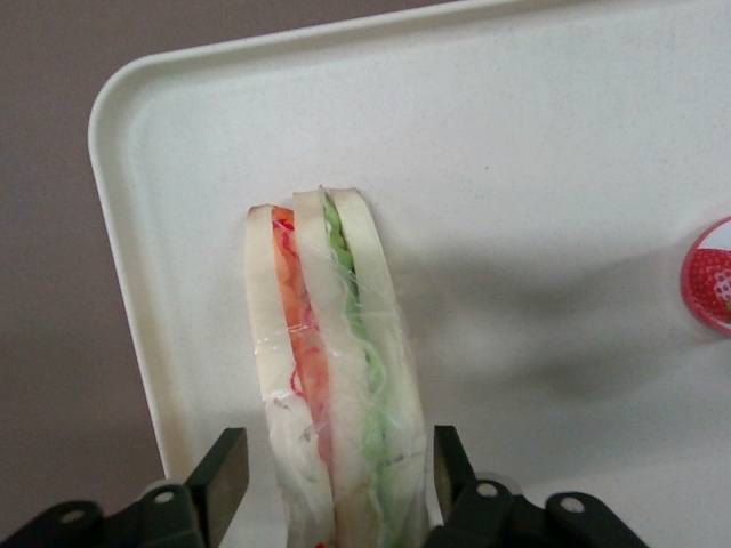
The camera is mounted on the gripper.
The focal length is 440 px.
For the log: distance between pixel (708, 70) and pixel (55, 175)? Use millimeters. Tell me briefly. The distance from pixel (708, 70) to pixel (55, 175) is 266 millimeters.
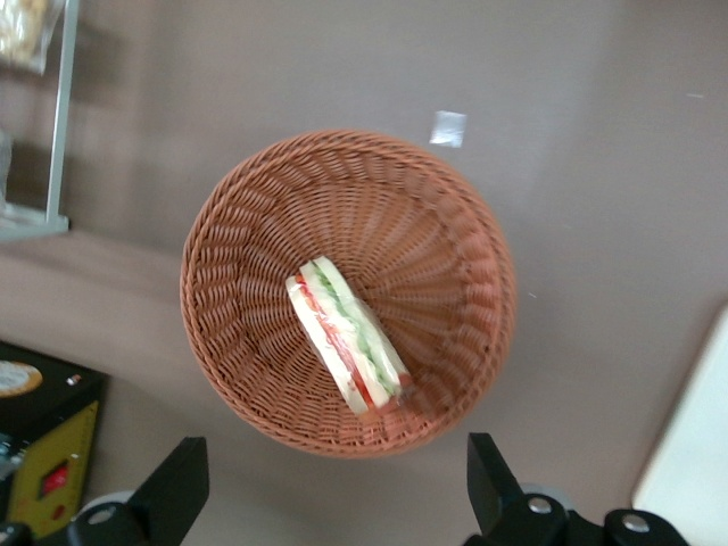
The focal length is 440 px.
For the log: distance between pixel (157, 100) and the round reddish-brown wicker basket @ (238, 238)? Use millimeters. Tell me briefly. The distance from pixel (157, 100) to the round reddish-brown wicker basket @ (238, 238) is 154 millimeters.
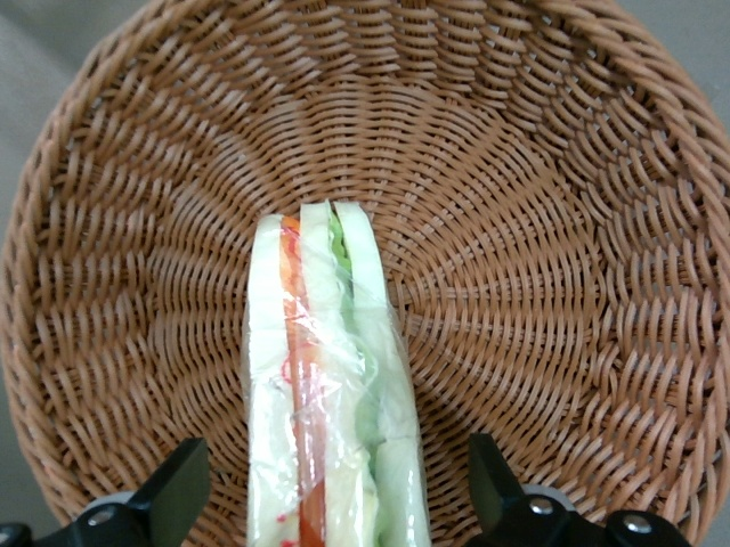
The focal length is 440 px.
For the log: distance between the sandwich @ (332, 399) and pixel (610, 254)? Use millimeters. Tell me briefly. The distance from the sandwich @ (332, 399) to pixel (610, 254) is 141 millimeters.
